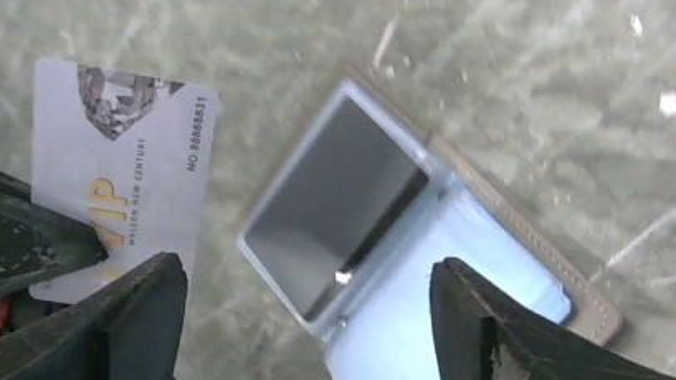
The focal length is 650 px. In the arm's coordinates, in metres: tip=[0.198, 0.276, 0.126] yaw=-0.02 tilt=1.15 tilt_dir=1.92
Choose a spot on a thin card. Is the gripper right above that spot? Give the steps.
Thin card: at (123, 141)
Where the gripper would land: (511, 270)
Gap right in the picture ~ -0.078 m
Gap up in the picture ~ 0.038 m
Picture right, in the arm's axes = (cos(yaw), sin(yaw)) = (cos(-0.02), sin(-0.02)) = (1.000, -0.020)
Picture up, in the arm's axes = (-sin(yaw), cos(yaw)) = (0.020, 1.000)
Move = gap right * picture right + gap up * picture up = -0.078 * (1.000, -0.020) + 0.038 * (0.020, 1.000) = (-0.077, 0.040) m
Target = tip + move = (0.198, 0.276) + (-0.077, 0.040) = (0.121, 0.316) m
Length of the move = sqrt((-0.077)**2 + 0.040**2) = 0.087 m
Lined up (within 0.02 m)? 0.087 >= 0.02, so no
